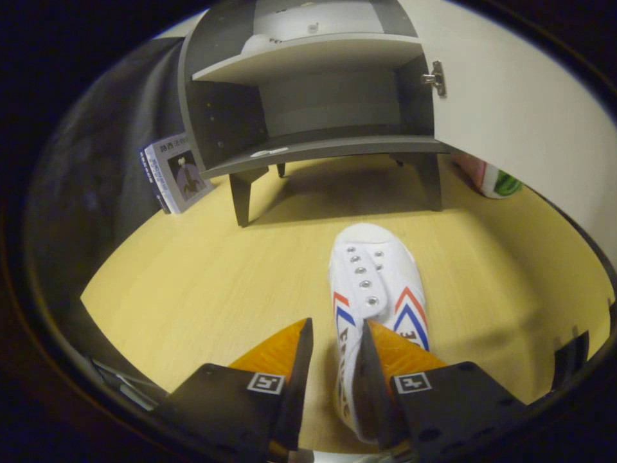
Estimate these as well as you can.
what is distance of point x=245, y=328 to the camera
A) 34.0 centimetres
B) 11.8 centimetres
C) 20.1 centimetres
C) 20.1 centimetres
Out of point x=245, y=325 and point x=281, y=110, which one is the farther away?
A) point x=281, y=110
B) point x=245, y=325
A) point x=281, y=110
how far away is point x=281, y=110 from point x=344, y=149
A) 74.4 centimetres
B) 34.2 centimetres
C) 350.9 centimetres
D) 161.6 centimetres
B) 34.2 centimetres
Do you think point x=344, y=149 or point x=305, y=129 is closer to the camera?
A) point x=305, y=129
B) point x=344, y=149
B) point x=344, y=149
